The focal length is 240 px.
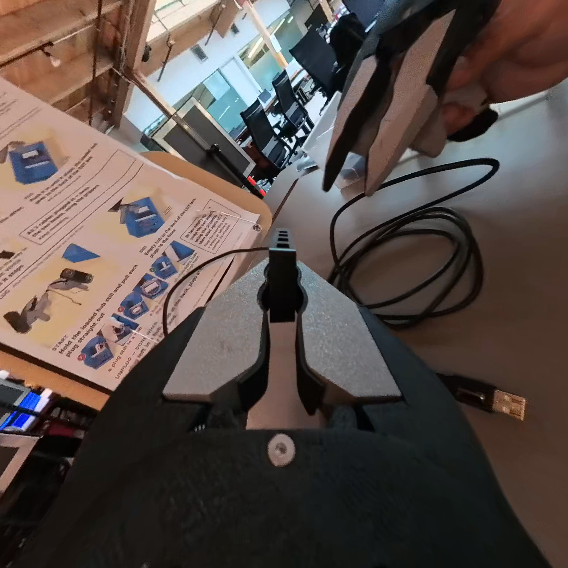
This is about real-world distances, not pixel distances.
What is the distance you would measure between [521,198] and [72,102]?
292.98 inches

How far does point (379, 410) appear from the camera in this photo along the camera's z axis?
0.200 feet

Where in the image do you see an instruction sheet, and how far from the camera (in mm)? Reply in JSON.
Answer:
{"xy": [107, 230], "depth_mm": 303}

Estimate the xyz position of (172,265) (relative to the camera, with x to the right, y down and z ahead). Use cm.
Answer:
(-14.4, -2.4, 30.6)

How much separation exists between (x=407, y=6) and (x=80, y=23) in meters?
5.47

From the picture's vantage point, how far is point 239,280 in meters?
0.11

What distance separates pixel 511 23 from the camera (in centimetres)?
14.8

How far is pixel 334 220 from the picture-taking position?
34.3cm

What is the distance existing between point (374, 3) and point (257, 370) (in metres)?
3.72

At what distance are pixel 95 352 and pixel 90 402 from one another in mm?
47

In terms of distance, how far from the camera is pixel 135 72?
4682 millimetres

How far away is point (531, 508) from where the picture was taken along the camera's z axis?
113mm

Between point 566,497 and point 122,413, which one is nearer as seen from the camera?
point 122,413

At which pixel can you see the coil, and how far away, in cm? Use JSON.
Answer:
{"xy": [430, 261], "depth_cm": 22.9}

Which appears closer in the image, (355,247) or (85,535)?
(85,535)

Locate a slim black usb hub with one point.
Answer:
(282,245)

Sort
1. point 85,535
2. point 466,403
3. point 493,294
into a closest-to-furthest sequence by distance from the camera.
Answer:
1. point 85,535
2. point 466,403
3. point 493,294

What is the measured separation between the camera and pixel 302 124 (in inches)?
140.33

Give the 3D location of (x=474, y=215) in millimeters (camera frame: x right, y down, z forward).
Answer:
(181, -65, 227)

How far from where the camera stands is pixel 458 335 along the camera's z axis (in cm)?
17.6
